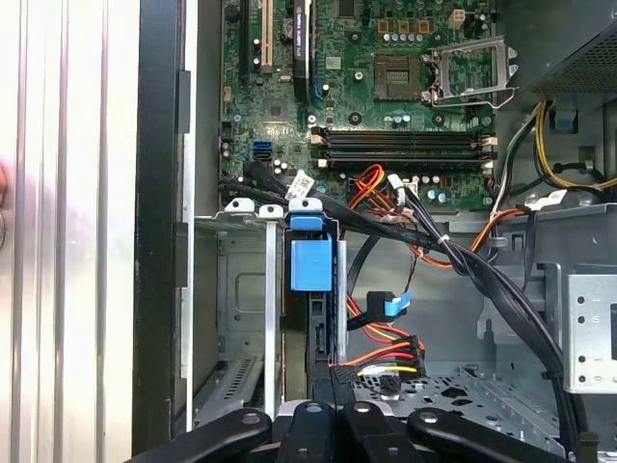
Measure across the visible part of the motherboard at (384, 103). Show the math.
True span ≈ 23.9 cm
Opposite edges: (221, 102), (489, 105)
Apparent span = √((489 - 221)² + (105 - 102)²) = 268 px
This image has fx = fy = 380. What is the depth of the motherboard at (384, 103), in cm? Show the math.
Distance = focal length · true span / apparent span = 380 · 23.9 / 268 = 33.9 cm
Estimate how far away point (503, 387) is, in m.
0.32
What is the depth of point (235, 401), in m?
0.24
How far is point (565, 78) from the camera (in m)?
0.29
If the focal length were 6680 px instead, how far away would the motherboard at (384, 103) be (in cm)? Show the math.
Distance = focal length · true span / apparent span = 6680 · 23.9 / 268 = 595.7 cm
